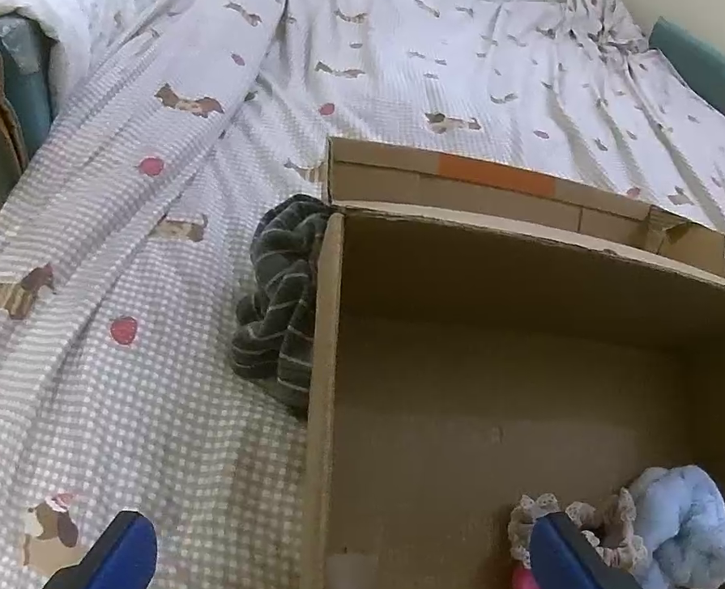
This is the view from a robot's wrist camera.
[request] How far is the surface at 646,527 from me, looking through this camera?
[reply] Depth: 21.5 centimeters.
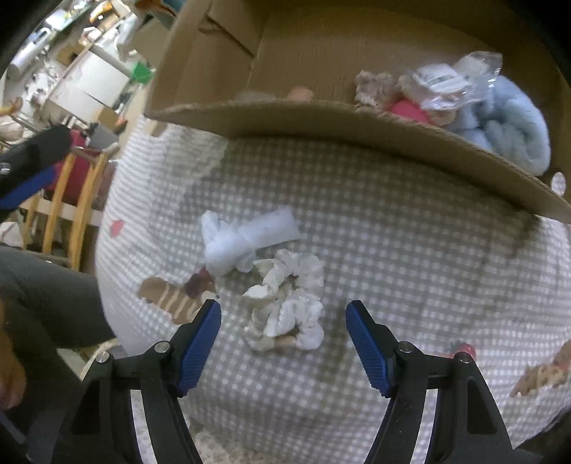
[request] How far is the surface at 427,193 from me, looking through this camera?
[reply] Depth: 10.9 centimeters.
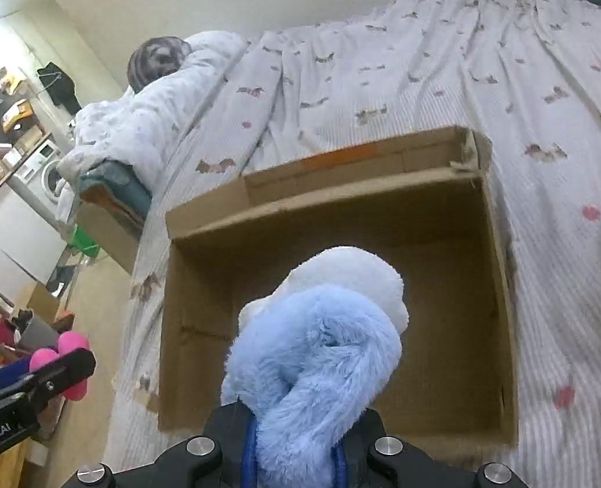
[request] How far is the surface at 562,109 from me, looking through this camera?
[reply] Depth: 44.4 centimeters.
